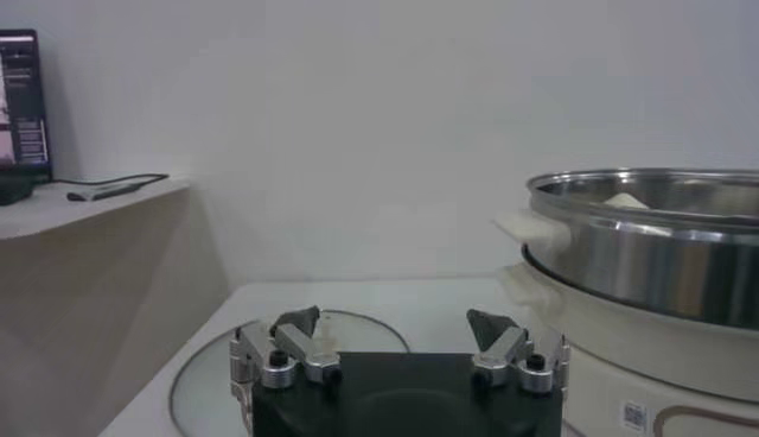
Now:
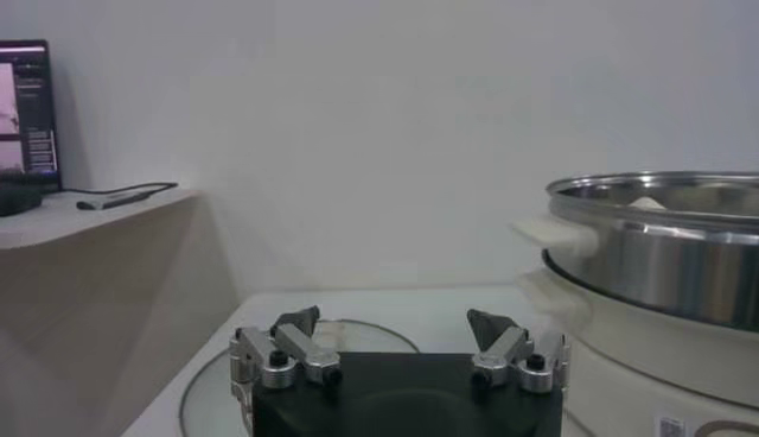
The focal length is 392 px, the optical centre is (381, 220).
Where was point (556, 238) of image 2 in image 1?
[532, 233]
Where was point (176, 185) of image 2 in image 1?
[167, 177]
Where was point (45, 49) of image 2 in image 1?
[34, 39]
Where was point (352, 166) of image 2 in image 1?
[342, 159]
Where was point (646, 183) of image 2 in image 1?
[624, 179]
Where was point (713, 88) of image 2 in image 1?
[697, 85]
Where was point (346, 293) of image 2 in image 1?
[336, 284]
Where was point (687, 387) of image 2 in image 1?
[649, 376]
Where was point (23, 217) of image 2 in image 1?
[13, 208]
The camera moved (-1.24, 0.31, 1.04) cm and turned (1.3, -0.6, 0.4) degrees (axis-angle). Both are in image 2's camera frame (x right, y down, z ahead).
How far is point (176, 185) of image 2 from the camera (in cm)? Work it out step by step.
Match in image 1: (167, 177)
Lens distortion: small
Without the rotation = (167, 177) rotated by (-1.3, 0.6, -0.4) degrees = (172, 188)
Disparity in x = 172 - 176 = -4 px, too small to triangulate
Depth ≈ 65.7 cm
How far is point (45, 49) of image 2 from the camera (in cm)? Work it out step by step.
Match in image 1: (34, 39)
Lens distortion: small
Without the rotation = (34, 39) rotated by (-1.3, 0.6, -0.4) degrees = (43, 54)
Disparity in y = 54 - 49 = 5 px, too small to triangulate
Depth ≈ 66.2 cm
